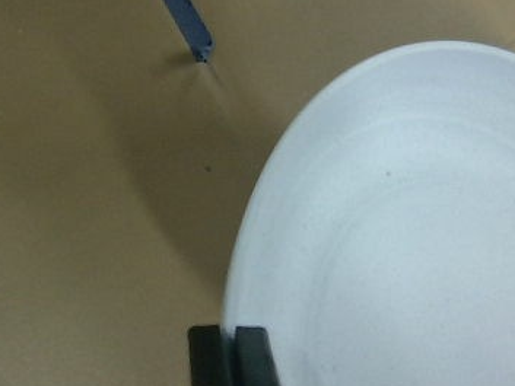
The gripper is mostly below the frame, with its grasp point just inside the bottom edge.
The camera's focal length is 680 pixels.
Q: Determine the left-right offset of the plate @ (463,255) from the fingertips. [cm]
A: 7.5 cm right
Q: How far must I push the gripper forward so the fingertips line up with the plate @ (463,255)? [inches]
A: approximately 1.9 in
